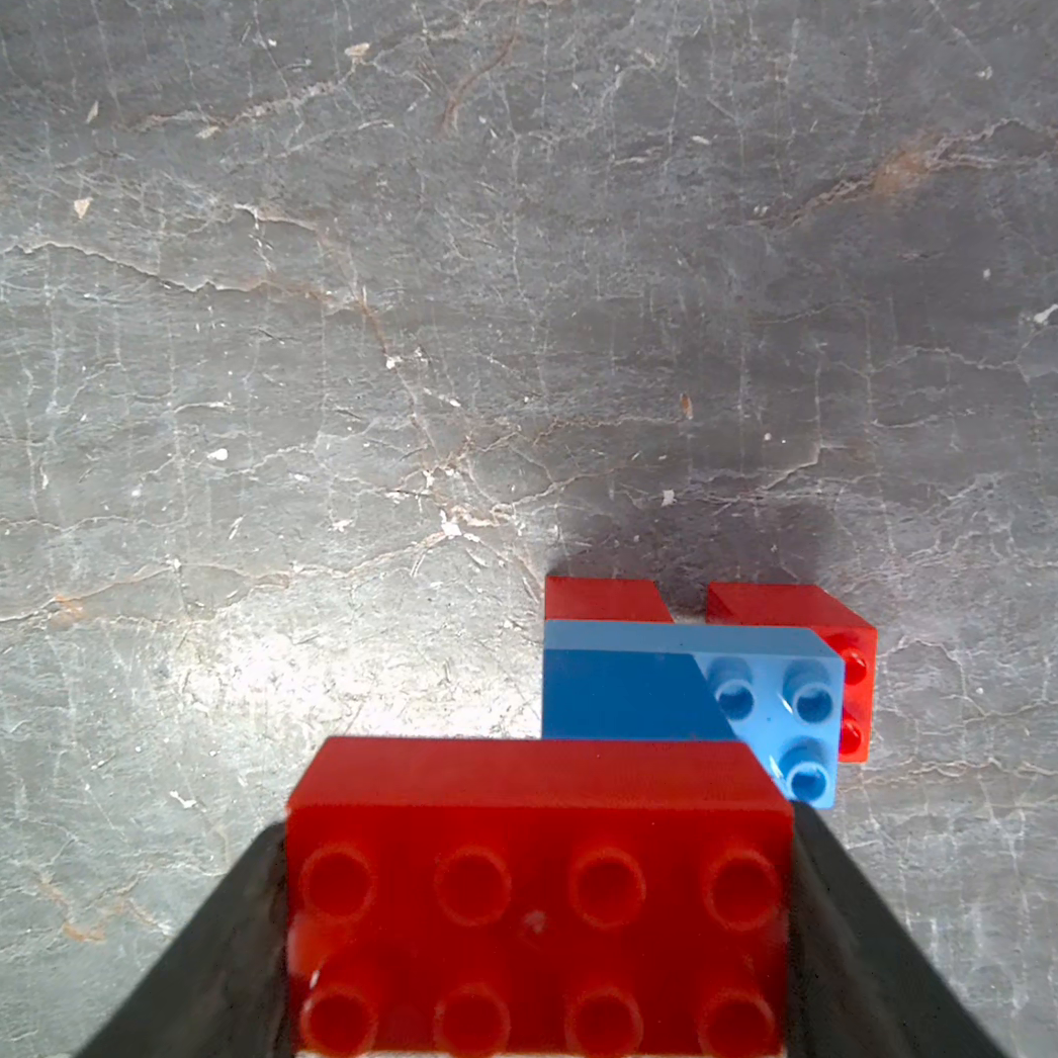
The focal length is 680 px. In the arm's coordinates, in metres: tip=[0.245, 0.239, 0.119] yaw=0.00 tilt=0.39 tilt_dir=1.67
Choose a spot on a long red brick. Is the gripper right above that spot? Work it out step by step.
Long red brick: at (535, 909)
Spot straight below the gripper: (529, 879)
Gap right in the image ≈ 0.001 m
Gap up in the image ≈ 0.001 m
Image right, in the arm's axes = (cos(yaw), sin(yaw)) = (cos(0.00), sin(0.00)) = (1.000, 0.000)
Image up, in the arm's axes = (-sin(yaw), cos(yaw)) = (0.000, 1.000)
Move = gap right × image right + gap up × image up = 0.001 × (1.000, 0.000) + 0.001 × (0.000, 1.000) = (0.001, 0.001) m
New position = tip + move = (0.245, 0.239) + (0.001, 0.001) = (0.246, 0.240) m
Length of the move = √(0.001² + 0.001²) = 0.001 m
Lined up (within 0.02 m)? 0.001 < 0.02, so yes
